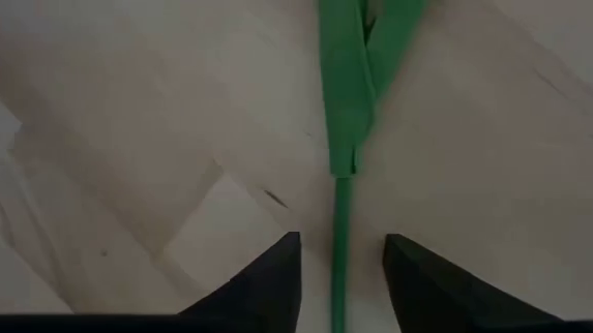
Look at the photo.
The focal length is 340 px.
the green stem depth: 10.5 centimeters.
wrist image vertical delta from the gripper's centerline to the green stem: Up by 2.0 centimeters.
